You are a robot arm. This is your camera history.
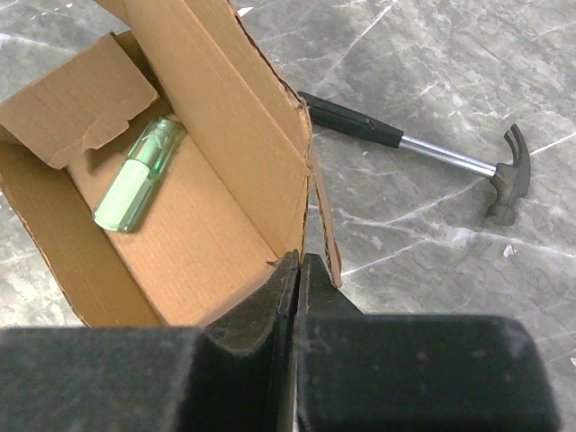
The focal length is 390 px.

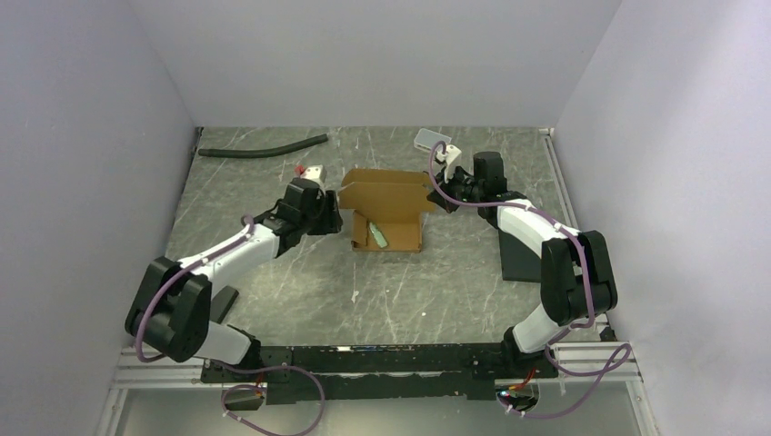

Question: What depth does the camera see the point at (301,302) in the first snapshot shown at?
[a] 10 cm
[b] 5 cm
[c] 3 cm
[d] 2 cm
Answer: [a]

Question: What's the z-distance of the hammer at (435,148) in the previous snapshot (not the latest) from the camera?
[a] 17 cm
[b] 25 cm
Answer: [b]

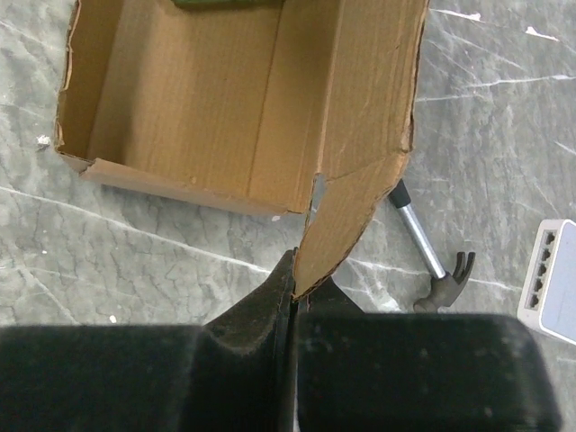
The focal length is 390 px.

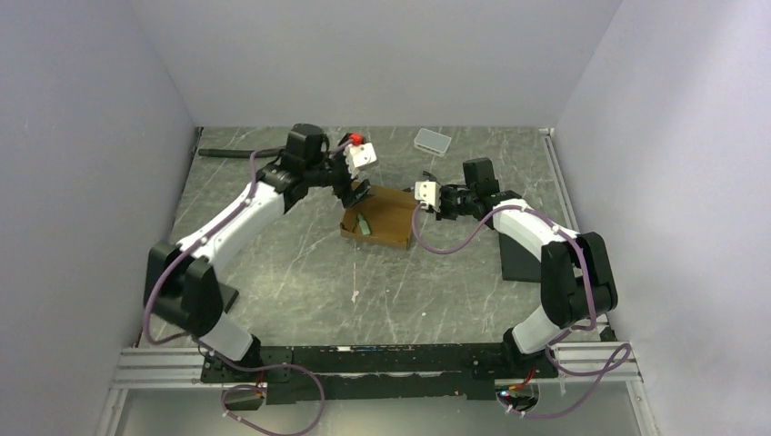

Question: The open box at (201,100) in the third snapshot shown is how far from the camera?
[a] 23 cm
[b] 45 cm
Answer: [a]

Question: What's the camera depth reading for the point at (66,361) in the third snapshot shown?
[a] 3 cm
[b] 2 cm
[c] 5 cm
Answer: [a]

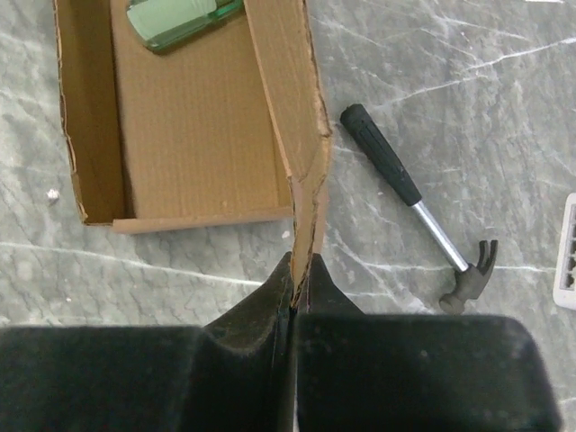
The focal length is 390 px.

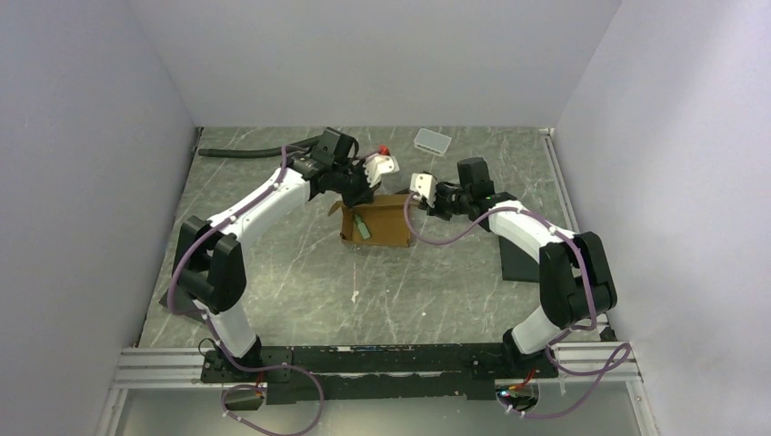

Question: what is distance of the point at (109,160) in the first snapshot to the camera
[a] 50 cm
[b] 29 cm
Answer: [b]

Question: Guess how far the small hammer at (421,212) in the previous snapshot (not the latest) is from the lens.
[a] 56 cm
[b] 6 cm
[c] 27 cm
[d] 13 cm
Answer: [c]

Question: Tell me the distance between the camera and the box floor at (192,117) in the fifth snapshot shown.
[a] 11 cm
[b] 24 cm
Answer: [b]

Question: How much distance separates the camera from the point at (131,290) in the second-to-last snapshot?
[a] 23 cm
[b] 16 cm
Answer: [a]

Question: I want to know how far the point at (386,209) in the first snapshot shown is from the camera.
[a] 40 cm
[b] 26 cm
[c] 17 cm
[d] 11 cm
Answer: [b]

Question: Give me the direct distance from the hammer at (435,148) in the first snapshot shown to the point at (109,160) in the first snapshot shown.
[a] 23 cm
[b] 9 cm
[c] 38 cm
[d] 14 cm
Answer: [a]

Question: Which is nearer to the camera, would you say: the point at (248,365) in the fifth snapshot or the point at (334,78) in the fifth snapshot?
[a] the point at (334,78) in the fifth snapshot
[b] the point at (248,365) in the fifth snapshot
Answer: [b]

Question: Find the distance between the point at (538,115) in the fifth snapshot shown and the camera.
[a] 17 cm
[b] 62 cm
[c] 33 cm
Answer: [c]

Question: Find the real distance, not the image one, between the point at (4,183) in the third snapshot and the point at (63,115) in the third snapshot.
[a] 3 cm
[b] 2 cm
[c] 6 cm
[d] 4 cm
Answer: [d]

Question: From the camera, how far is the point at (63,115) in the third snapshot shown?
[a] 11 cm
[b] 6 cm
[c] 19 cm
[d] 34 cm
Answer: [c]

